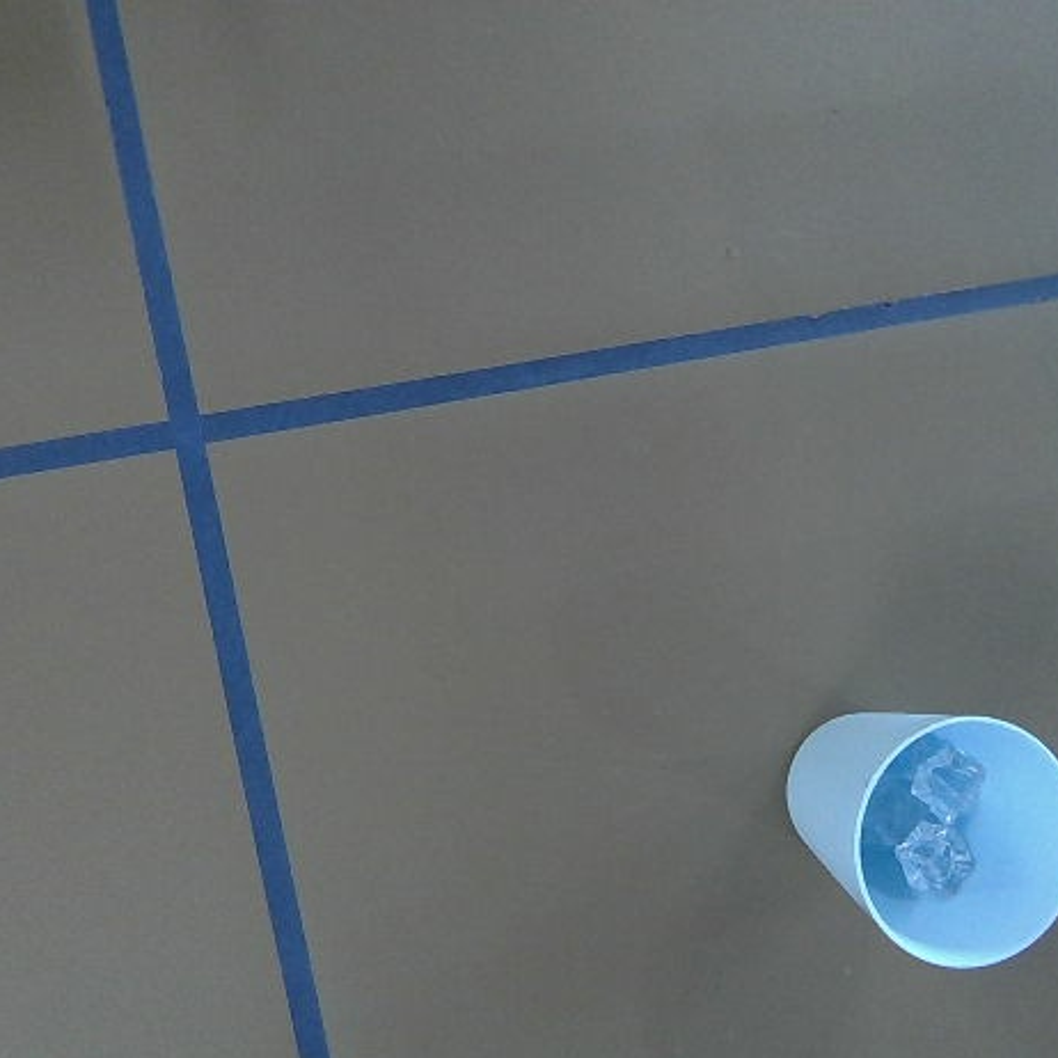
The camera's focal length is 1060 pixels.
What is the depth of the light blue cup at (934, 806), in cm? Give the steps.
True span: about 9.1 cm
Edges: (852, 715), (1045, 929)
Span in the image = sqrt((1045 - 852)^2 + (929 - 715)^2) = 288 px
Distance = focal length * true span / span in the image = 1060 * 9.1 / 288 = 33.5 cm
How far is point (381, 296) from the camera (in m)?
0.378
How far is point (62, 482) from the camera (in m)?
0.358
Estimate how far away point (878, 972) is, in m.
0.408
